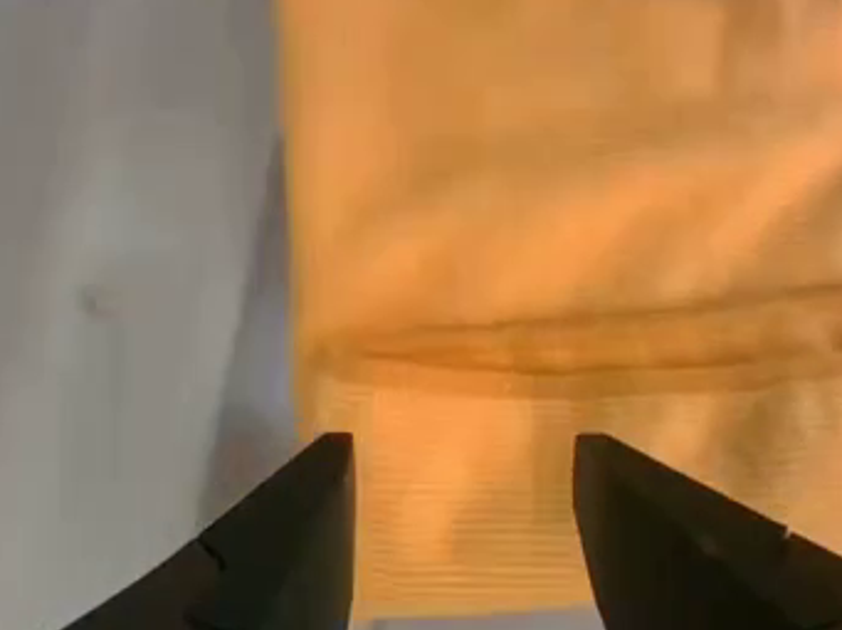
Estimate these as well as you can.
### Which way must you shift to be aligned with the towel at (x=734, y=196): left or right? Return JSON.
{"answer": "right"}

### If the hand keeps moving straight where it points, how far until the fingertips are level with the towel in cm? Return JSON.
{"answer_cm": 8.6}

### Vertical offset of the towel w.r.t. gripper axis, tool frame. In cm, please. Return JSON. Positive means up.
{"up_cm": 2.2}

